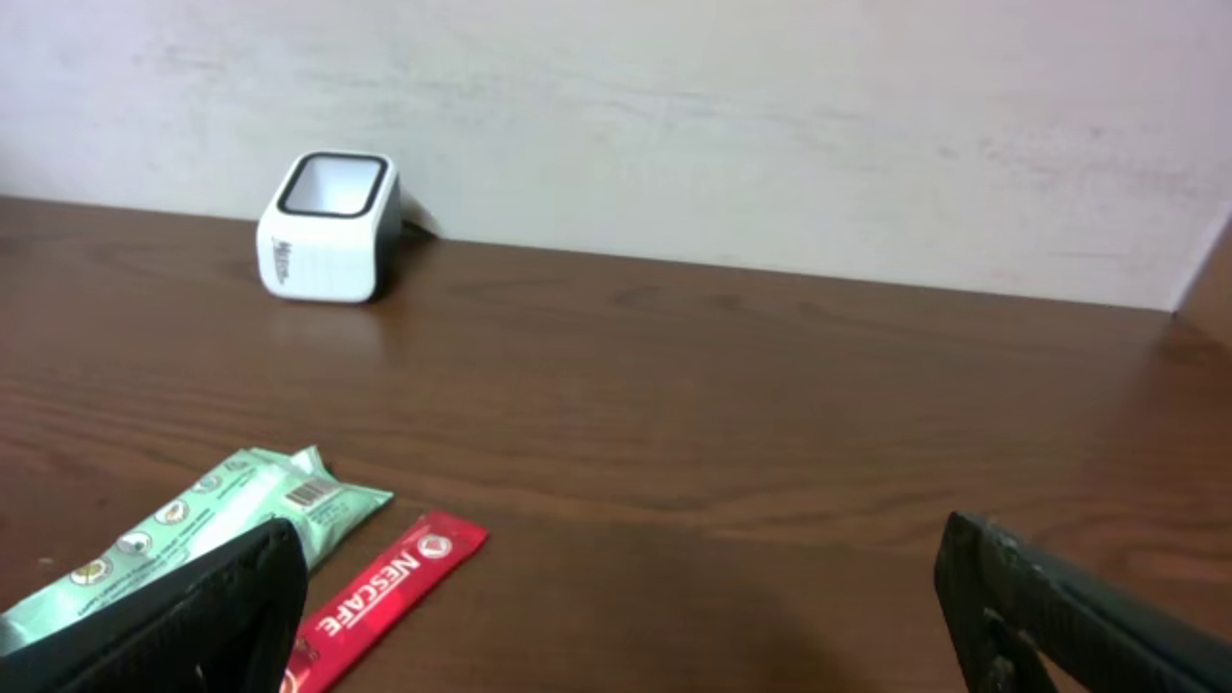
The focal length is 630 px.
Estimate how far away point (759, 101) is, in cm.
52.2
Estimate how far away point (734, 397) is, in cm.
42.7
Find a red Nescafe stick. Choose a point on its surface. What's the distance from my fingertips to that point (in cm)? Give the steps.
Where the fingertips would meet: pixel (609, 573), depth ≈ 9.5 cm
Red Nescafe stick: pixel (339, 632), depth ≈ 24.6 cm
Forward = object depth − fingertip depth = 24.6 − 9.5 = 15.1 cm
Right of the fingertips ≈ -10.7 cm
Down from the fingertips ≈ 8.0 cm
Distance = √(forward² + right² + down²) = √(15.1² + (-10.7)² + 8.0²) = 20.2 cm
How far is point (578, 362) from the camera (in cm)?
44.6
